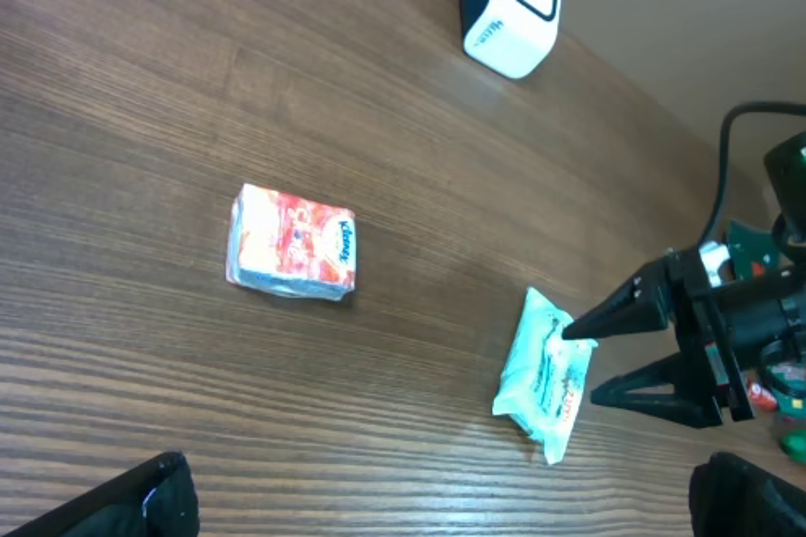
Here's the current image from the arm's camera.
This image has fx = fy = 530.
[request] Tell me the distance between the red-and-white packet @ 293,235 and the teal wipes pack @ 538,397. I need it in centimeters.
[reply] 21.8
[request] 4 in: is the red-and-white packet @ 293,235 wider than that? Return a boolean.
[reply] False
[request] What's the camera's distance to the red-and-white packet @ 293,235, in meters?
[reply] 0.307
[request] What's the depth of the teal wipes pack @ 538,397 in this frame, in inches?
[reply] 15.9
